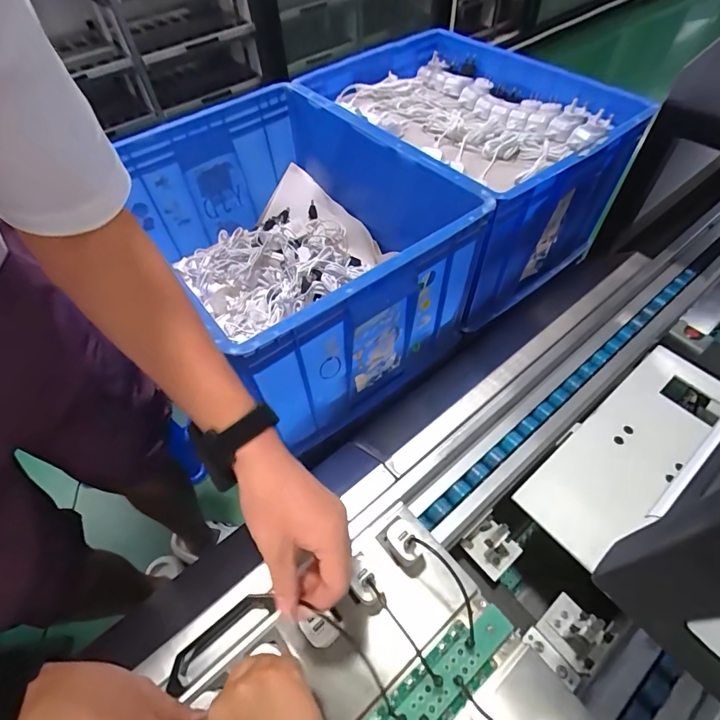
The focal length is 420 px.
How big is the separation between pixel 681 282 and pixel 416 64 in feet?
2.34

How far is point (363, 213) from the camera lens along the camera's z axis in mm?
814

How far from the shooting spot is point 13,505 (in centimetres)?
52.7

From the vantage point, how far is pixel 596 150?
0.63 meters

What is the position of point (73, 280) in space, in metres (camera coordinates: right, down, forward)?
(-0.239, -0.067, 0.349)

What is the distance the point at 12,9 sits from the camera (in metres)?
0.24

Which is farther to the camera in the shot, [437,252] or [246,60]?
[246,60]

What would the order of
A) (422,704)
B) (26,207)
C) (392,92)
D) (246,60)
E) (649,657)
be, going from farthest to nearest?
(246,60) → (392,92) → (649,657) → (422,704) → (26,207)

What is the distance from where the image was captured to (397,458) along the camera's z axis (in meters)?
0.58

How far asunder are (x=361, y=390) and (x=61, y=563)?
508 millimetres

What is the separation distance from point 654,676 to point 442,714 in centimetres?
24.1

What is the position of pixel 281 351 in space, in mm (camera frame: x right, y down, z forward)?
(-90, -10, 480)

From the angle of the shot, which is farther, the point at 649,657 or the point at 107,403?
the point at 107,403

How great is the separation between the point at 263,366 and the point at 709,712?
0.56 meters

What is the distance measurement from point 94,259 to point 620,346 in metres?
0.75

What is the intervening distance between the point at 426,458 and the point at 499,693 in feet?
0.85

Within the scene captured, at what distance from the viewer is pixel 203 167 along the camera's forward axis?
0.79m

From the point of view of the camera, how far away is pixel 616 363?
2.256ft

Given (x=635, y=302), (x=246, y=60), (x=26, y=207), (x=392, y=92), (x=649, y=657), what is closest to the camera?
(x=26, y=207)

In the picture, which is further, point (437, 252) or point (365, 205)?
point (365, 205)

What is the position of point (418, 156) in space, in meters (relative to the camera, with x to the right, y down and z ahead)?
(0.087, -0.302, 0.623)

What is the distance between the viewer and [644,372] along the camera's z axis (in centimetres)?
69.3

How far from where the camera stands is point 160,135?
728mm
